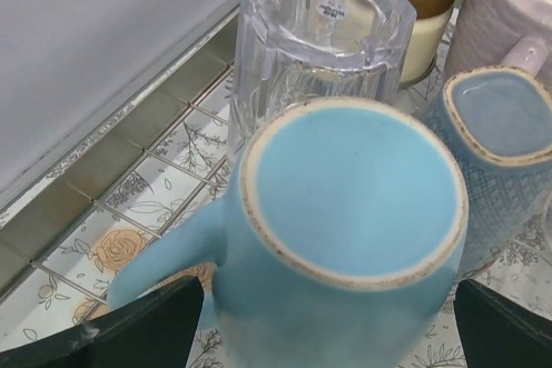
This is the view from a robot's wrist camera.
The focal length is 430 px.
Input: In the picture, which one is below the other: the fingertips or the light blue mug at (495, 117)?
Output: the fingertips
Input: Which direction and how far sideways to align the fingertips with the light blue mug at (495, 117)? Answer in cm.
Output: 5.9 to the right
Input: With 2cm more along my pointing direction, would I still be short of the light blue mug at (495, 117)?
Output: yes
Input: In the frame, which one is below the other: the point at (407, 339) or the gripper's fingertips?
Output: the point at (407, 339)
